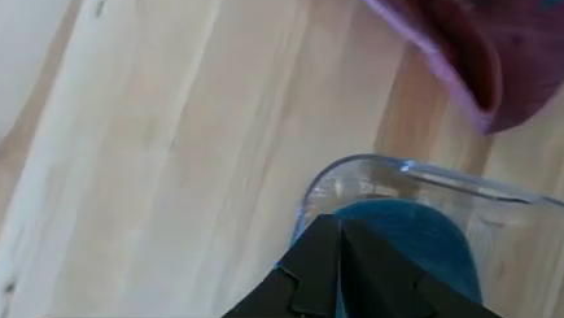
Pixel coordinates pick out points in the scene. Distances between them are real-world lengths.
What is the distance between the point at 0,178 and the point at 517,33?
376mm

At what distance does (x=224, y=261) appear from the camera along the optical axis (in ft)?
0.984

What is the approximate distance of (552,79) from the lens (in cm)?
29.3

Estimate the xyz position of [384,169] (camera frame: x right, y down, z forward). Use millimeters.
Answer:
(76, 8, 306)

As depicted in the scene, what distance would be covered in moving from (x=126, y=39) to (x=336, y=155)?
0.554ft

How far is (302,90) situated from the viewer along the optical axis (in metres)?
0.305

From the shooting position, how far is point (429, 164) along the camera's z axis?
308 mm

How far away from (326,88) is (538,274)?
0.713 ft

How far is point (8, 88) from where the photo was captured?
296 millimetres

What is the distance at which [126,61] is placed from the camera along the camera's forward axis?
0.986ft

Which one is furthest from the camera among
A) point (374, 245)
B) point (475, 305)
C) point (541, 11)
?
point (541, 11)

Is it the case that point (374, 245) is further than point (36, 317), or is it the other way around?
point (36, 317)

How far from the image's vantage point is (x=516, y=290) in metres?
0.308

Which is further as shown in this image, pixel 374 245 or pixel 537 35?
pixel 537 35

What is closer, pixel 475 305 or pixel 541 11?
pixel 475 305

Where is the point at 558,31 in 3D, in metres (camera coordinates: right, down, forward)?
(0.200, -0.092, 0.291)

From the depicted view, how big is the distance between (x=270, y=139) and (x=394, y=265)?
0.232 meters

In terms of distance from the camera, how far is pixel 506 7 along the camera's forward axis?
0.296 metres

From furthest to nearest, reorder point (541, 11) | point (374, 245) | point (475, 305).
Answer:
point (541, 11)
point (374, 245)
point (475, 305)

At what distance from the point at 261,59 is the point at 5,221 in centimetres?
20.7

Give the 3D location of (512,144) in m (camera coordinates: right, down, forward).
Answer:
(0.177, -0.011, 0.311)

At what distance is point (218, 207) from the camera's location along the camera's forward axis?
30.1cm

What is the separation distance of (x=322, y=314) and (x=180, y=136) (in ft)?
0.839
